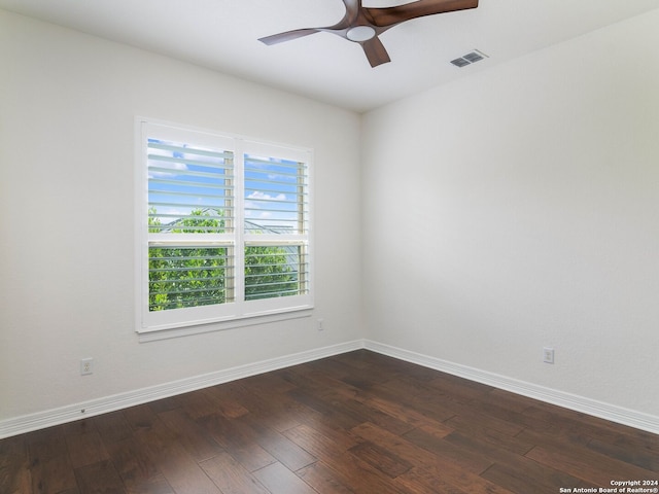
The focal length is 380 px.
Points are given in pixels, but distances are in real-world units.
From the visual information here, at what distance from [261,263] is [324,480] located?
2.16 meters

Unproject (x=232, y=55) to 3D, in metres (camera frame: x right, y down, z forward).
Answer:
(-0.81, -1.61, 3.19)

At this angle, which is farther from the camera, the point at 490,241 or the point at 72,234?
the point at 490,241

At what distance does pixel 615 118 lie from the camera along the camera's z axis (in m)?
2.73

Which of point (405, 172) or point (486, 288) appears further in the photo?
point (405, 172)

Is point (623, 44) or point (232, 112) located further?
point (232, 112)

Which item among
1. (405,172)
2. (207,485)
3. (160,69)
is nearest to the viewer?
(207,485)

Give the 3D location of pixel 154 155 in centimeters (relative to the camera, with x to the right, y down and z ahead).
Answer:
(-144, -75, 315)

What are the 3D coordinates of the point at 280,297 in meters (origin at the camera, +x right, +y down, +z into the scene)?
(-0.51, 0.53, 3.94)

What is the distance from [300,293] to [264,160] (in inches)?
57.3

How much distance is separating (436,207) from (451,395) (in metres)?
1.81

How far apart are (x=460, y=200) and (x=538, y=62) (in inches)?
50.3

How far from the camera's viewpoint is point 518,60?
321 centimetres

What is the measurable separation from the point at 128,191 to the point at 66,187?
15.9 inches

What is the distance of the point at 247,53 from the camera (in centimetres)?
315

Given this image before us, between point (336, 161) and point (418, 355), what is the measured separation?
2369mm

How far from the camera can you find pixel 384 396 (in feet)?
10.5

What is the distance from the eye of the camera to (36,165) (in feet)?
8.76

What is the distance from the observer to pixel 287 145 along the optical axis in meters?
3.99

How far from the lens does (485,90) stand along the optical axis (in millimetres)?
3463

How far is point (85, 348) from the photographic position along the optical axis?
2838mm

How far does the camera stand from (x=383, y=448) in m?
2.39

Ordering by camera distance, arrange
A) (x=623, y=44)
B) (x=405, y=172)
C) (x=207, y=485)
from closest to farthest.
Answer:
(x=207, y=485) → (x=623, y=44) → (x=405, y=172)
